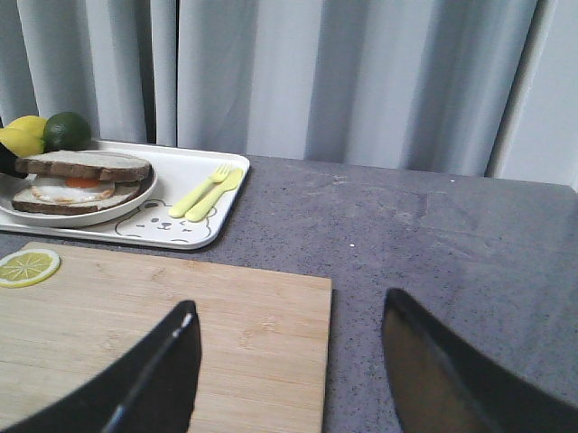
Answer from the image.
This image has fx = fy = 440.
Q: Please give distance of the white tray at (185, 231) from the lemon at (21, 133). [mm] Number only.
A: 309
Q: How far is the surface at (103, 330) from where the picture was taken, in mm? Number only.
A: 380
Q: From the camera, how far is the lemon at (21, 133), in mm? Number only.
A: 644
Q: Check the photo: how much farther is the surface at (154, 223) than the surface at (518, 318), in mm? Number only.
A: 111
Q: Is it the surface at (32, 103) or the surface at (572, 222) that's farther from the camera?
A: surface at (32, 103)
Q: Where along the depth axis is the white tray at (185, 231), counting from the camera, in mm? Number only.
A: 541
